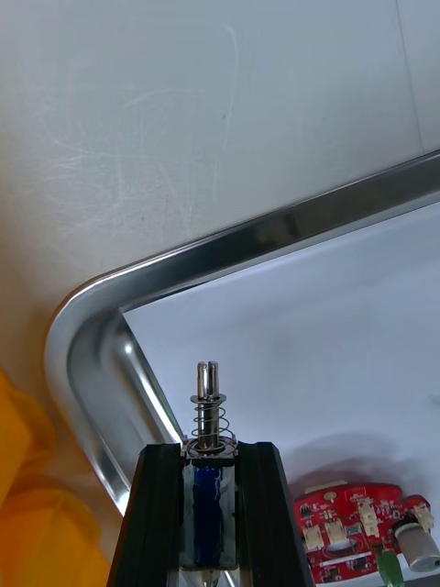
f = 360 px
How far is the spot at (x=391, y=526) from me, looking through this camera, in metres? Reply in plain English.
The spot at (x=391, y=526) has a depth from the camera of 0.178 m.
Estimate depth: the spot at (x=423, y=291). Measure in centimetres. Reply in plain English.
From the viewpoint of this photo, the spot at (x=423, y=291) is 15.1 cm away.
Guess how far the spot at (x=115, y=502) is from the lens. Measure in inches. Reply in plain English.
The spot at (x=115, y=502) appears at a camera distance of 5.8 in.
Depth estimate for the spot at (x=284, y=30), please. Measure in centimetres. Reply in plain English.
Looking through the camera, the spot at (x=284, y=30) is about 12.3 cm away.
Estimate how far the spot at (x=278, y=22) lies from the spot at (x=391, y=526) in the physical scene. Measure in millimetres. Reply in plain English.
In the real scene, the spot at (x=391, y=526) and the spot at (x=278, y=22) are separated by 228 mm, point to point.
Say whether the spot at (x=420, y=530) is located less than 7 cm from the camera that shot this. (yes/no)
no
